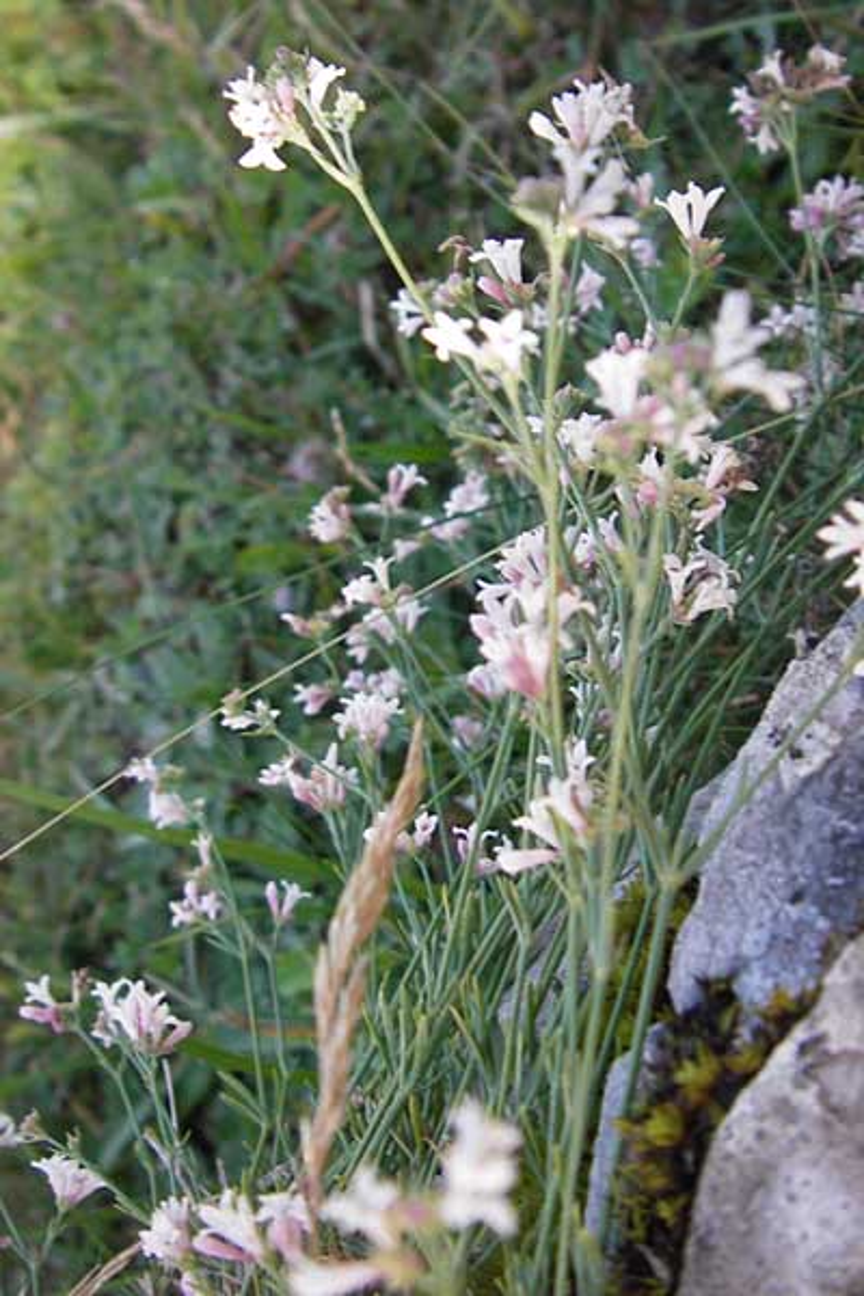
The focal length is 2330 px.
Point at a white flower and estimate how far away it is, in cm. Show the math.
Location: (480, 1171)
Edge pixels: (474, 1100), (480, 1223)
Size in pixels = sqrt((480 - 474)^2 + (1223 - 1100)^2) = 123 px
Physical size: about 1.5 cm
Distance = focal length * physical size / size in pixels = 2330 * 1.5 / 123 = 28.4 cm
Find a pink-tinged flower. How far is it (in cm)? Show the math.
Location: (554, 817)
Edge pixels: (515, 875), (592, 759)
Size in pixels = sqrt((592 - 515)^2 + (875 - 759)^2) = 139 px
Physical size: about 2.1 cm
Distance = focal length * physical size / size in pixels = 2330 * 2.1 / 139 = 35.2 cm
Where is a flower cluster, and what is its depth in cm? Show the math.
Location: (294, 113)
Edge pixels: (225, 96), (353, 126)
Size in pixels = sqrt((353 - 225)^2 + (126 - 96)^2) = 131 px
Physical size: about 2.2 cm
Distance = focal length * physical size / size in pixels = 2330 * 2.2 / 131 = 39.1 cm
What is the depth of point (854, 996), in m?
0.36
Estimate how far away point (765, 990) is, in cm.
37.3
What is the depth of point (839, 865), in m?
0.38
